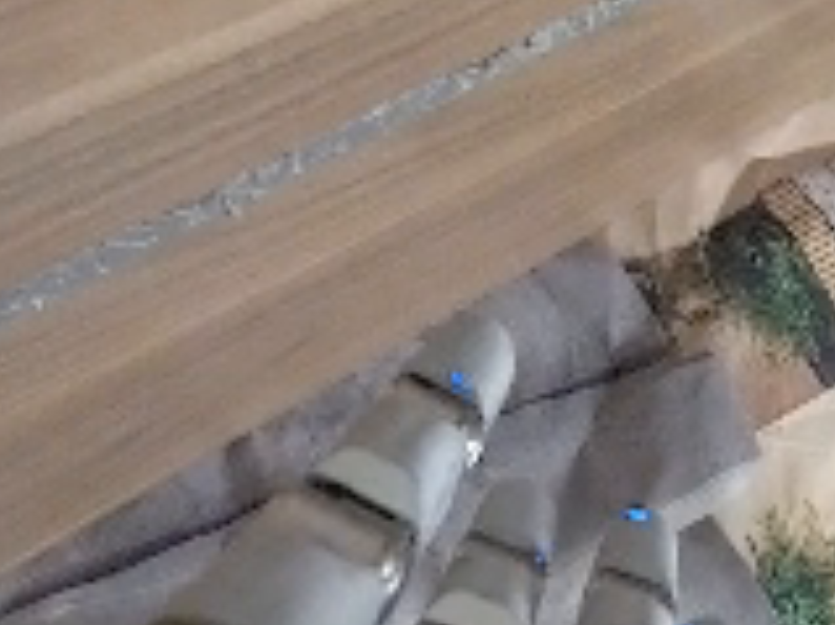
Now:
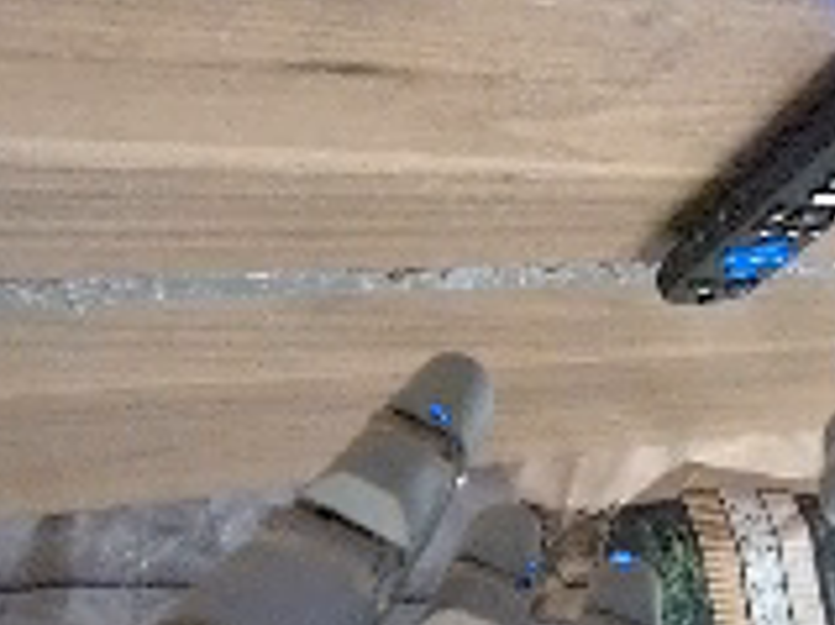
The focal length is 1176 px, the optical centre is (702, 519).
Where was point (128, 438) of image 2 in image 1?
[284, 337]
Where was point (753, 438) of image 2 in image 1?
[803, 113]
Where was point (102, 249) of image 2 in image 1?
[246, 141]
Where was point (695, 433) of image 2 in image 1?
[747, 131]
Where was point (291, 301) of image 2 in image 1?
[403, 130]
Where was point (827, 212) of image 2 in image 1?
out of view
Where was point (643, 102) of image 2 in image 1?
out of view
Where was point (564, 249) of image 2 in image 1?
out of view
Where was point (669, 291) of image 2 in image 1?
out of view
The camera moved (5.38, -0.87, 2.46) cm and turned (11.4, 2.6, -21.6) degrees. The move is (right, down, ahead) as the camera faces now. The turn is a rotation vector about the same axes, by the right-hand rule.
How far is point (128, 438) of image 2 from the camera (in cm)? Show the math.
In image 1: (284, 337)
Lens distortion: small, but non-square pixels can throw off triangulation
Depth by eye ~ 48.2 cm
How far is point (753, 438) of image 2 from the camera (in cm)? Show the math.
In image 1: (803, 113)
Lens distortion: small, but non-square pixels can throw off triangulation
Depth by eye ~ 77.2 cm
